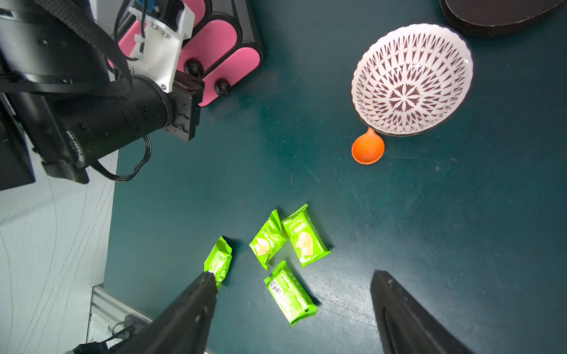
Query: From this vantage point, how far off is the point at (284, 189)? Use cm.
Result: 33.3 cm.
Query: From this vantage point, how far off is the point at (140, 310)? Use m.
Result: 0.477 m.
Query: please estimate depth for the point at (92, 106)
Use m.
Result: 0.168 m.
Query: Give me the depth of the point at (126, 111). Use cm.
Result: 18.8 cm.
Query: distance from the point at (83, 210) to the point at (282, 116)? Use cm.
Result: 65.8 cm.
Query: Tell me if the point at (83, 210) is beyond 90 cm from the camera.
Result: No.
